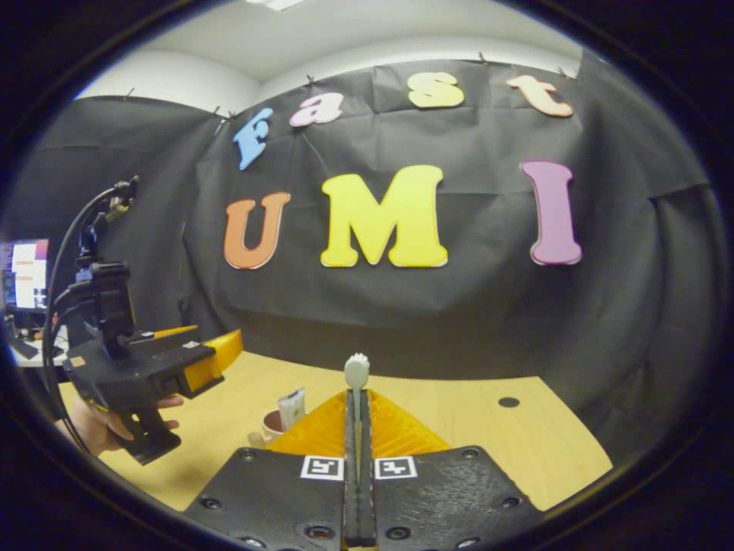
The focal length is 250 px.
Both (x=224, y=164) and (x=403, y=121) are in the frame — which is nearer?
(x=403, y=121)

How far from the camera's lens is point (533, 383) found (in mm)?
495

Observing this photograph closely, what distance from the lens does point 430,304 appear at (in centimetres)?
58.6

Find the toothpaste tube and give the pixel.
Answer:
(291,407)

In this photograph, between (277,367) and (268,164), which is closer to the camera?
(277,367)

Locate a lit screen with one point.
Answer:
(25, 283)

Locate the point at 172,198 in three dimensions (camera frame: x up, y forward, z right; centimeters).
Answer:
(44.5, 87.5, -95.8)

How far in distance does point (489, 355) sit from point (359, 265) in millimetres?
441

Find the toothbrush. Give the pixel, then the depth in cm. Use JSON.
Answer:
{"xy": [356, 373], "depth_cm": 13.6}

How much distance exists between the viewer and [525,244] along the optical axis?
1.625ft

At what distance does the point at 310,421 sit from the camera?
0.098m

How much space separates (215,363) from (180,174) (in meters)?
1.268

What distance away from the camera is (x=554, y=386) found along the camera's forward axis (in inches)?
18.58

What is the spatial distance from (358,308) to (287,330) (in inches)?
10.34

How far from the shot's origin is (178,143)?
82.4 centimetres

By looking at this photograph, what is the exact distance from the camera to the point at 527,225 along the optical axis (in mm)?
491

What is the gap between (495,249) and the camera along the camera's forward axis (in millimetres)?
527

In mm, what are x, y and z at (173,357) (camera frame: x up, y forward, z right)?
(-84, 162, -179)

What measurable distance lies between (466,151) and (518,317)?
51.7 centimetres
